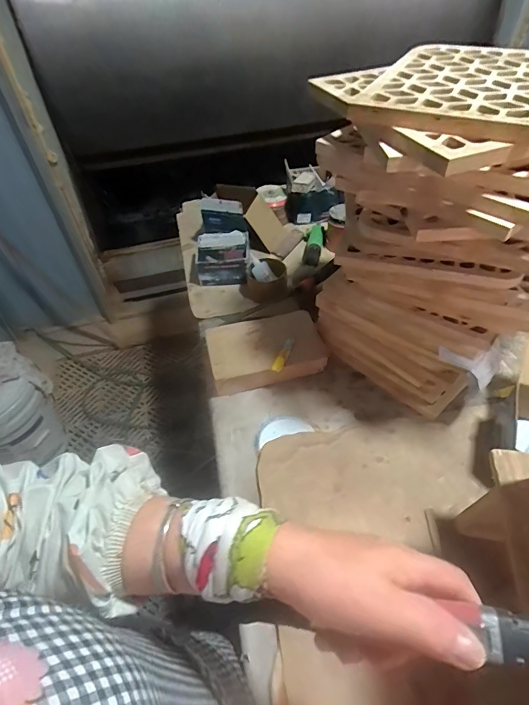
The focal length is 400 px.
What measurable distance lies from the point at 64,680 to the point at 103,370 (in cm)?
155.7

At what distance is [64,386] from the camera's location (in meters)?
1.559

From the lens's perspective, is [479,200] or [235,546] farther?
[479,200]

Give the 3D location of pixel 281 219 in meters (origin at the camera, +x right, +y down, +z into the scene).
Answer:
(0.053, -0.411, 1.227)

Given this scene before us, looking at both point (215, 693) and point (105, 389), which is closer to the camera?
point (215, 693)

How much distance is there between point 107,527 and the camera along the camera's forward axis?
27.0 centimetres

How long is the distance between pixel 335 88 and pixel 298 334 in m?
0.435

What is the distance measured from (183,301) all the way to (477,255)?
140.1cm

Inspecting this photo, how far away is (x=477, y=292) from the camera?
0.598 m

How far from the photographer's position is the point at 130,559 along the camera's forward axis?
0.870ft

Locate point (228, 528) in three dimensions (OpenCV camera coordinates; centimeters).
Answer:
(-2.2, 11.1, 25.1)

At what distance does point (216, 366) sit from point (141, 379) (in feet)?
3.166

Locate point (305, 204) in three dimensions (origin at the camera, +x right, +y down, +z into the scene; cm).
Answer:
(12.3, -44.6, 119.8)

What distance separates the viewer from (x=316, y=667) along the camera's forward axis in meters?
0.500

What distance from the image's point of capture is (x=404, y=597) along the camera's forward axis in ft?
0.749

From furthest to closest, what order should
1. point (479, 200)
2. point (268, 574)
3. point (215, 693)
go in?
point (479, 200) → point (215, 693) → point (268, 574)

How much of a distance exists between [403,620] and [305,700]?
38.0 cm

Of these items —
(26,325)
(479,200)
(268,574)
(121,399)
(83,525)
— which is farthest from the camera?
(26,325)

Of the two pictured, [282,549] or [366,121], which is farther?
[366,121]

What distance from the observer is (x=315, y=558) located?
0.787 ft

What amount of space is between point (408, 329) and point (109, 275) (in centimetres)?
126.8

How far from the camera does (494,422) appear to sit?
28.92 inches

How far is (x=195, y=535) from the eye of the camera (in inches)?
10.01
